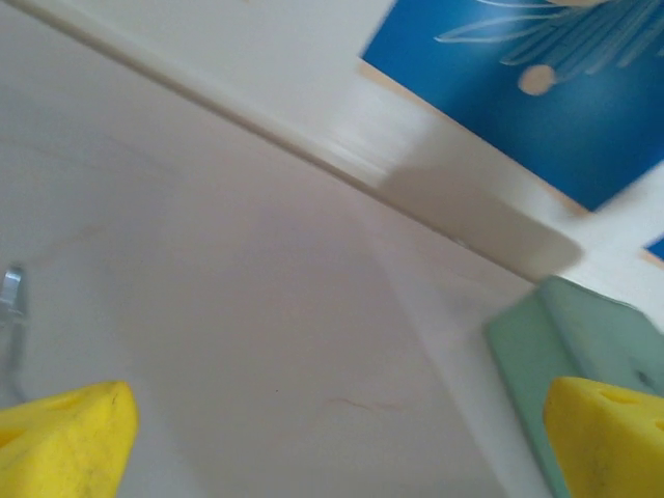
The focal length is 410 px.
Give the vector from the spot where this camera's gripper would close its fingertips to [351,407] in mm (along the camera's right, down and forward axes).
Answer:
(13, 85, 215)

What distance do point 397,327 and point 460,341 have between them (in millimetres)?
87

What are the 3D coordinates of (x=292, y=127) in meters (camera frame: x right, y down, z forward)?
(-0.051, -0.153, 0.513)

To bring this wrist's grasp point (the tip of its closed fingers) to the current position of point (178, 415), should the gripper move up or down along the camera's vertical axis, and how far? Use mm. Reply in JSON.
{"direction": "down", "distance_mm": 64}

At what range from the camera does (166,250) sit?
0.311m

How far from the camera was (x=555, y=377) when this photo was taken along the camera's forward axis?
38.2 centimetres

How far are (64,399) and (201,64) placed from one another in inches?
18.14

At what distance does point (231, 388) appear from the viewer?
0.876 feet

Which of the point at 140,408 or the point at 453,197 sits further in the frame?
the point at 453,197

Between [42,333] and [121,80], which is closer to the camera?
[42,333]

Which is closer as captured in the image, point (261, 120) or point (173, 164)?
point (173, 164)

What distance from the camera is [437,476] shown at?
0.309 metres

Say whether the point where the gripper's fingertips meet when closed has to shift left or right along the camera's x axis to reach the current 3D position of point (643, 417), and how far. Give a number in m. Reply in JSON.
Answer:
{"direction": "right", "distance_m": 0.053}

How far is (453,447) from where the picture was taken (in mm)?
336

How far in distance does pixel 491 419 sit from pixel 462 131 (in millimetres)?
338

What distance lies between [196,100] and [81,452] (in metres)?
0.468

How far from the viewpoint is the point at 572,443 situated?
0.276 ft

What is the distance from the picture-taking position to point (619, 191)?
57.3 centimetres

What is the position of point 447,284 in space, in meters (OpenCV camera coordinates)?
(0.142, 0.045, 0.503)

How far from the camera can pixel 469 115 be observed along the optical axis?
50.2 centimetres

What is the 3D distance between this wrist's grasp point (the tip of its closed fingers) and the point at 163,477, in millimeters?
175

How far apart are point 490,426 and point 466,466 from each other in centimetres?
6.0

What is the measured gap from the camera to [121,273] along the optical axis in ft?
0.913

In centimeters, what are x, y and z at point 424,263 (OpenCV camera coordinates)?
(11.4, 1.8, 50.6)

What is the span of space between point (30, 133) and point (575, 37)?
1.757ft

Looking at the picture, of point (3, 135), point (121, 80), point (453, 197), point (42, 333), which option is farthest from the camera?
point (453, 197)

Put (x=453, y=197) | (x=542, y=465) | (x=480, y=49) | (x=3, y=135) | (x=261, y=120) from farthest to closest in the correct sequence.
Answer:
(x=453, y=197)
(x=261, y=120)
(x=480, y=49)
(x=542, y=465)
(x=3, y=135)
